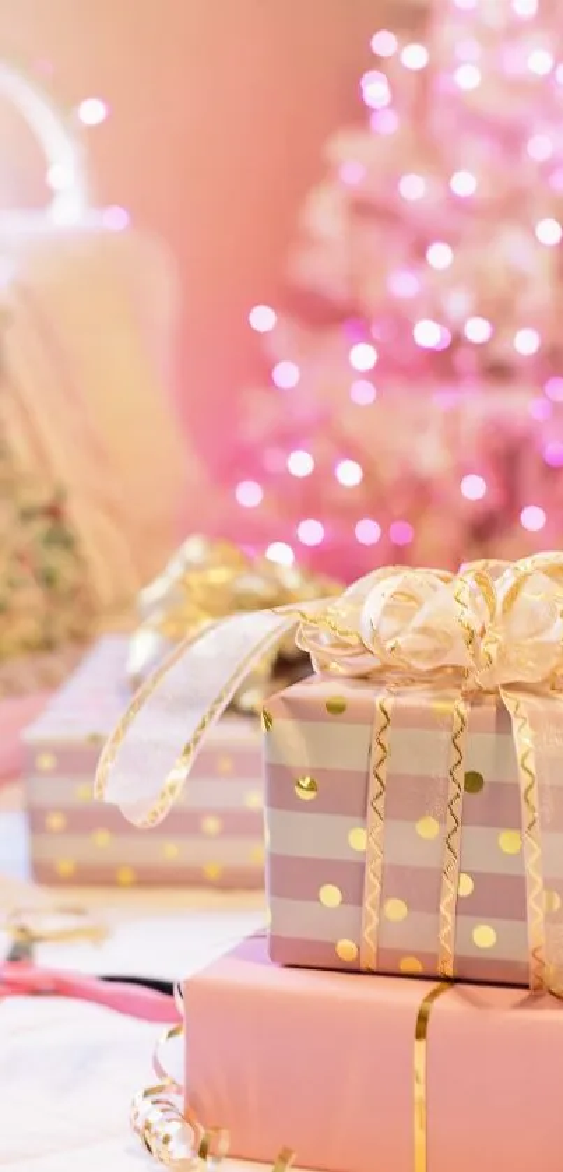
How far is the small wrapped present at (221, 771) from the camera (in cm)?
144.8
